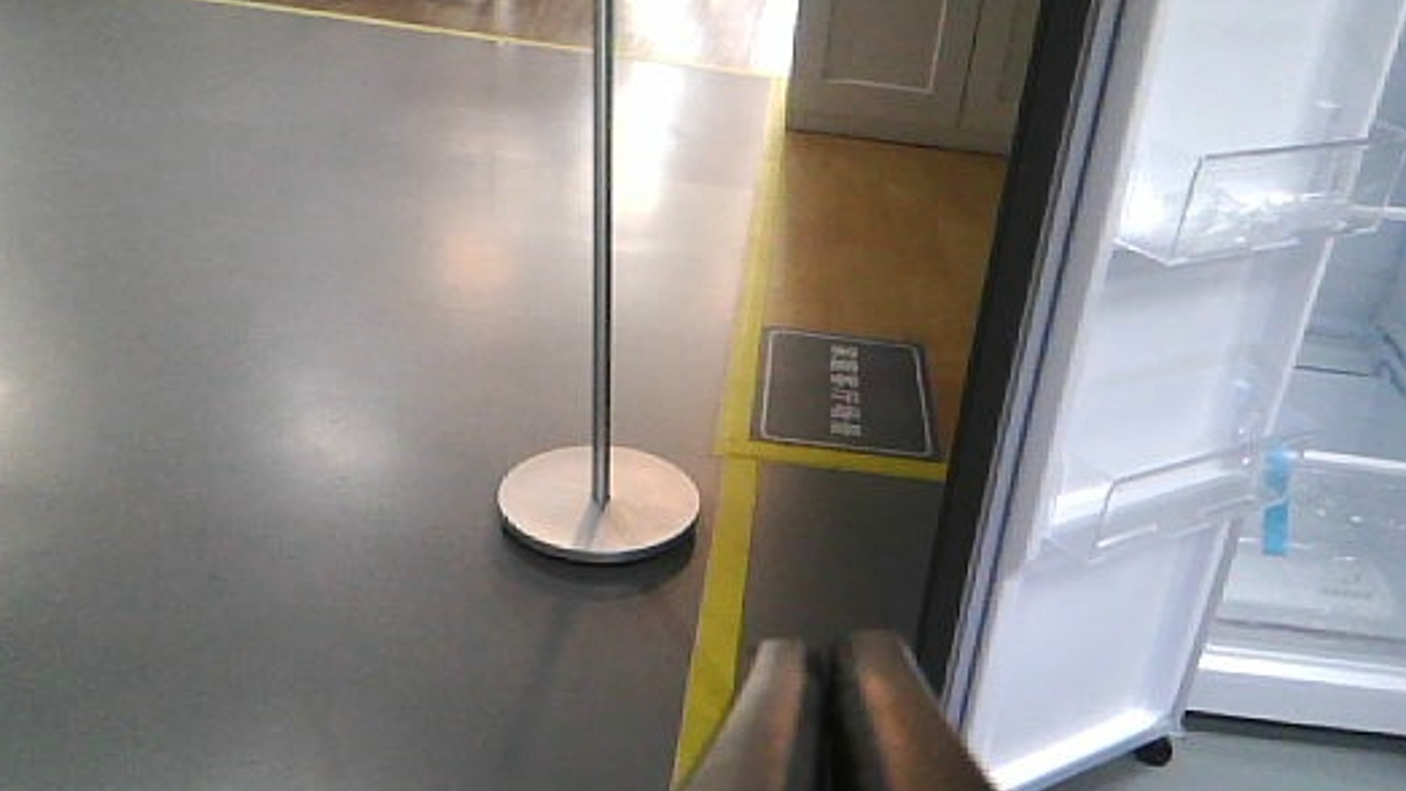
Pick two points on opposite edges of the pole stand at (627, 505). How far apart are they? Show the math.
Physical size ≈ 26.2 cm
Endpoints: (501, 505), (697, 505)
Size in the image = 697 - 501 = 196 px
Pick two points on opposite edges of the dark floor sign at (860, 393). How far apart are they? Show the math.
Physical size ≈ 28.8 cm
Endpoints: (762, 382), (927, 401)
Size in the image = sqrt((927 - 762)^2 + (401 - 382)^2) = 166 px
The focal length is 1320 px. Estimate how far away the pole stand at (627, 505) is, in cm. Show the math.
Depth = focal length * physical size / size in the image = 1320 * 26.2 / 196 = 176.4 cm
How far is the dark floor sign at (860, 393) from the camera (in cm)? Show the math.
Depth = focal length * physical size / size in the image = 1320 * 28.8 / 166 = 229.0 cm
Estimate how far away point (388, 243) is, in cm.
263.3
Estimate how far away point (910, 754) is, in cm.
9.3
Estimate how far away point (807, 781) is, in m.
0.09
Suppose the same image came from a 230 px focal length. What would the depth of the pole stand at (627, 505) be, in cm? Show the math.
Depth = focal length * physical size / size in the image = 230 * 26.2 / 196 = 30.7 cm
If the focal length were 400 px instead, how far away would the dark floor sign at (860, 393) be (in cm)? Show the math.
Depth = focal length * physical size / size in the image = 400 * 28.8 / 166 = 69.4 cm
